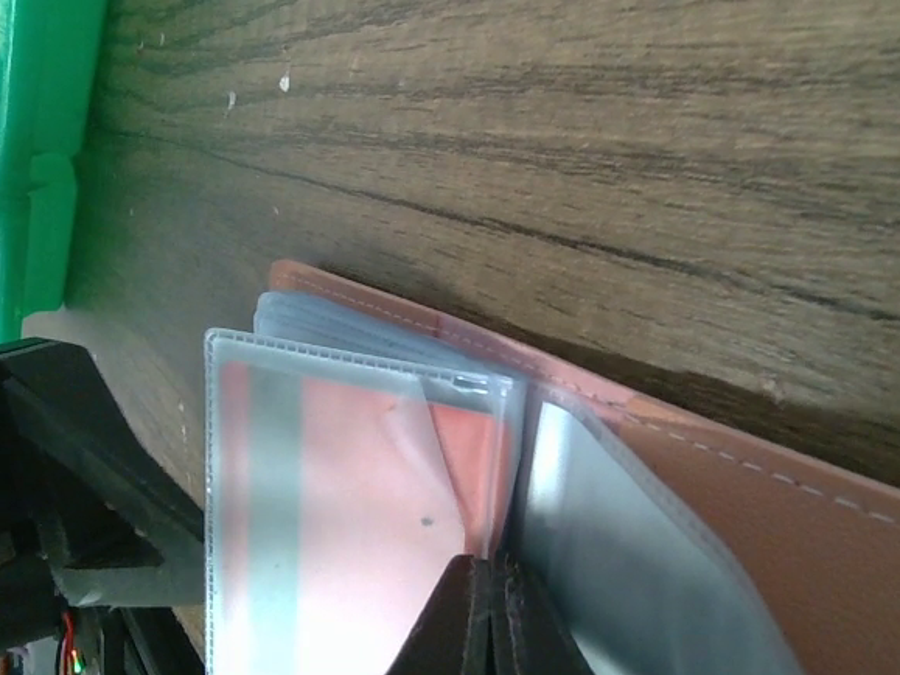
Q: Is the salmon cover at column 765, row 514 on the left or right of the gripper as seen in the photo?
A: Aligning the TCP with the salmon cover at column 765, row 514 requires a shift to the right.
